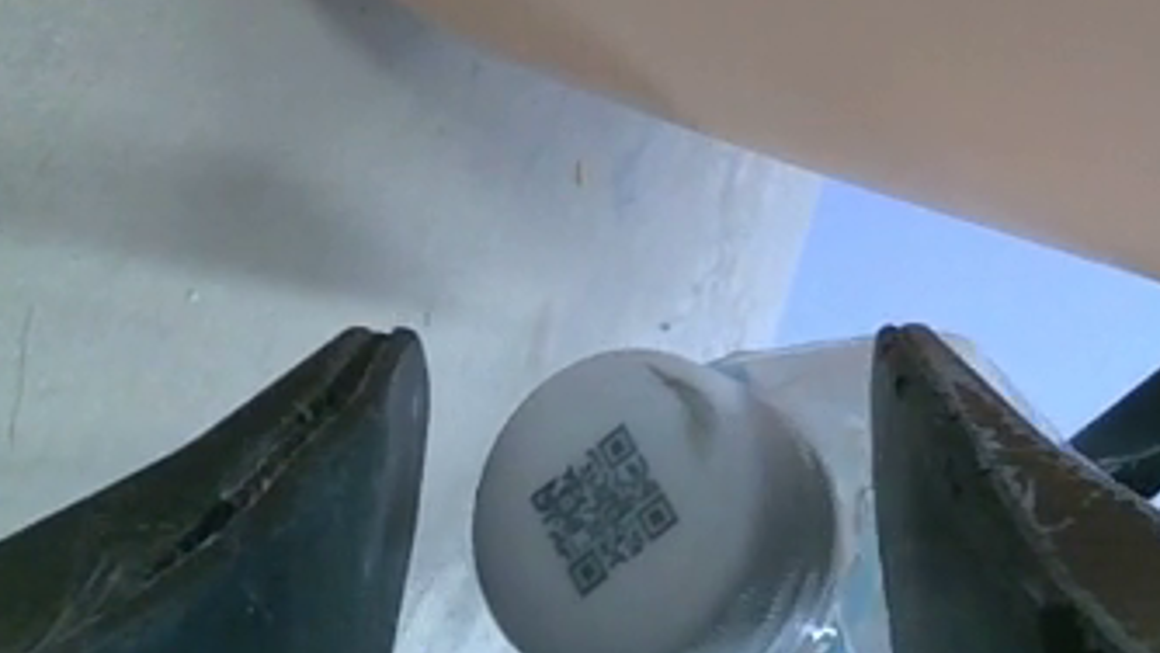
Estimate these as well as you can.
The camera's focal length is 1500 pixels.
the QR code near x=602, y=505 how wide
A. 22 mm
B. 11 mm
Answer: B.
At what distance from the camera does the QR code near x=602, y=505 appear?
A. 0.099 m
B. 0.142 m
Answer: B.
